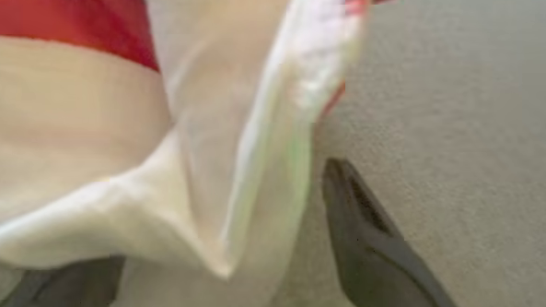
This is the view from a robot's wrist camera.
(1) am i right that the spot at x=443, y=135 is further from camera than the spot at x=543, y=123
Solution: no
(2) Compute the depth of the spot at x=367, y=128 in camera coordinates.
Solution: 23.7 cm
(3) please estimate depth for the spot at x=469, y=197
Solution: 24.9 cm
(4) Please report the distance between the lens and the spot at x=516, y=112.
Solution: 31.8 cm
(5) 60 cm: is the spot at x=521, y=115 farther than that from the camera?
Solution: no
